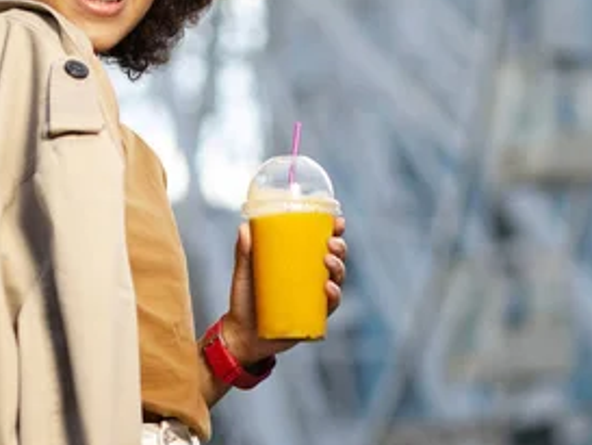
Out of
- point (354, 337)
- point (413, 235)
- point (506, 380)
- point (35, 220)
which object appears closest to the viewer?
point (35, 220)

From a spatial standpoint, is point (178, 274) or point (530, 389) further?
point (530, 389)

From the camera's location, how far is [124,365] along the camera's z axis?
1.93 meters

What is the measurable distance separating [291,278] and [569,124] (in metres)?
13.8

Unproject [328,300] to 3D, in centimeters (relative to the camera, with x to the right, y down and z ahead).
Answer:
(3, 7, 220)

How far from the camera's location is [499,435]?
1588 cm

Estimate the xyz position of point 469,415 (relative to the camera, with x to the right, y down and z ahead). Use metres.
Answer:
(1.25, 1.40, 19.06)

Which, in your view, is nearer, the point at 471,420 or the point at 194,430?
the point at 194,430

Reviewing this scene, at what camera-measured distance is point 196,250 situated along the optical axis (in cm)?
1785

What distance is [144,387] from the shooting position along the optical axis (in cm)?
209

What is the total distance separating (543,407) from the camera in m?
26.0

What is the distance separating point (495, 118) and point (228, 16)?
2.32 m

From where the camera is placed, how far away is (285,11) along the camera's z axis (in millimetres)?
18772

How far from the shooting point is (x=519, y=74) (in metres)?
15.8

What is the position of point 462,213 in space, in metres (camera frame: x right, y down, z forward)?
(1.05, -0.05, 16.52)

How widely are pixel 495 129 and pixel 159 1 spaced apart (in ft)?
44.5

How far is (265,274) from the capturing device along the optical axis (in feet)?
7.17

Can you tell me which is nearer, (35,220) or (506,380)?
(35,220)

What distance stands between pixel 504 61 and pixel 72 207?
14.1 meters

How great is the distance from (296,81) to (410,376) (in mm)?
12157

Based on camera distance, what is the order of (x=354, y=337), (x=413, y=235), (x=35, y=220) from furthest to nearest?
(x=354, y=337) > (x=413, y=235) > (x=35, y=220)

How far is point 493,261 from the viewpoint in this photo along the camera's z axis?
16.6m

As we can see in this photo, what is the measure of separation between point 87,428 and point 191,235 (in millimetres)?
15595
